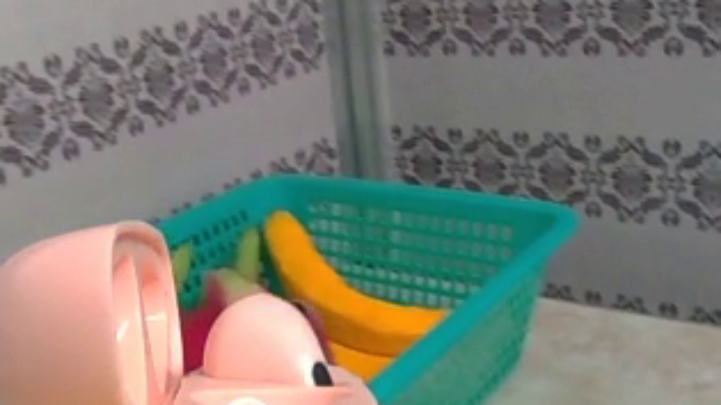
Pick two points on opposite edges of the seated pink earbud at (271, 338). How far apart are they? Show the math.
True size ≈ 1.2 cm
Edge pixels: (209, 333), (318, 342)
Apparent size = √((318 − 209)² + (342 − 333)²) = 109 px
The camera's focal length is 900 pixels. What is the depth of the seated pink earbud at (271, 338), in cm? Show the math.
Distance from the camera = focal length × true size / apparent size = 900 × 1.2 / 109 = 9.9 cm
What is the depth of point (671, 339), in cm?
60.2
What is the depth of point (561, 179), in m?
0.74
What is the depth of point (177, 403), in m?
0.08
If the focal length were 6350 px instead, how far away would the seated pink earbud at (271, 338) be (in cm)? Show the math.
Distance from the camera = focal length × true size / apparent size = 6350 × 1.2 / 109 = 69.9 cm
